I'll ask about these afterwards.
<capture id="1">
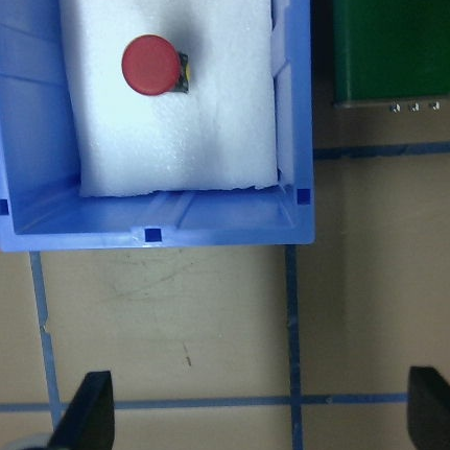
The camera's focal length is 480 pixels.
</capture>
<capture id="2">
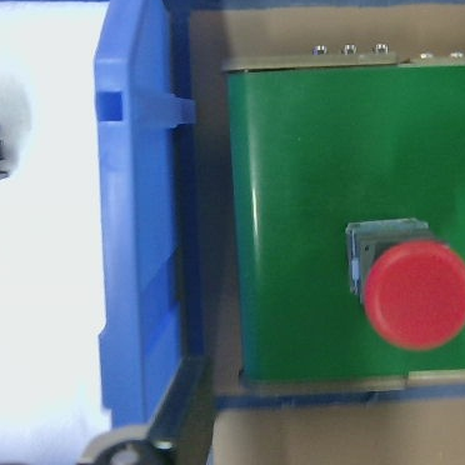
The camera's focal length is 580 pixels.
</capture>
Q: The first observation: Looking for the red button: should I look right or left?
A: left
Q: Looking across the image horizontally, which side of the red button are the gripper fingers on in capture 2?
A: left
